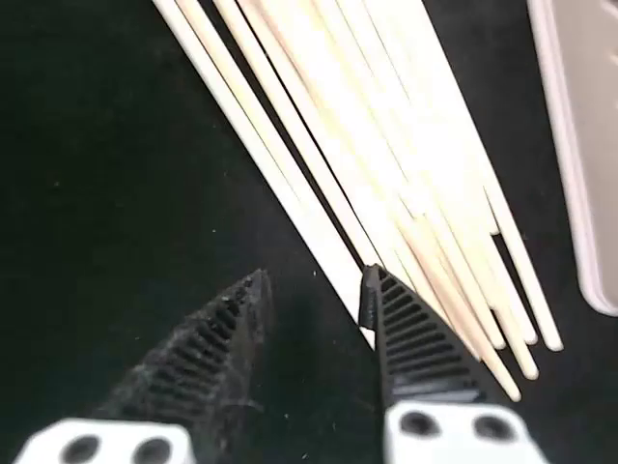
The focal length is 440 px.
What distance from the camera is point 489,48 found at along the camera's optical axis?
157mm

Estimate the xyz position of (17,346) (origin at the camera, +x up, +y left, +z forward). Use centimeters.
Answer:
(-4.0, 9.5, 14.6)

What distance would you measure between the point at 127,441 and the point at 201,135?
0.096 metres

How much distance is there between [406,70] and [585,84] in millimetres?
59

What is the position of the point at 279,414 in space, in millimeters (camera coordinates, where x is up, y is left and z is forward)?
(-70, 9, 165)

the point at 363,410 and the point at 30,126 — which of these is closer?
the point at 30,126

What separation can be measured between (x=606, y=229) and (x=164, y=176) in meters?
0.157

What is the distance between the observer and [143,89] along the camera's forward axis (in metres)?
0.139

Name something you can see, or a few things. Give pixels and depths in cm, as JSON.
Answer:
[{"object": "chopsticks", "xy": [386, 164], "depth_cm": 15.4}]

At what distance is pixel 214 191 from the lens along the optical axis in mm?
148

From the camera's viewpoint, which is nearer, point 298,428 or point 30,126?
point 30,126

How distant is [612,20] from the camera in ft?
0.418

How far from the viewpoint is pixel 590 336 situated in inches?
7.26

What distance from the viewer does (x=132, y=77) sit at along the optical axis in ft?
0.453

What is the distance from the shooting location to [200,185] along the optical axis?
14.7 cm

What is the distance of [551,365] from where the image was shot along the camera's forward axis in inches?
7.22

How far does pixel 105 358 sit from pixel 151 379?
0.071 metres
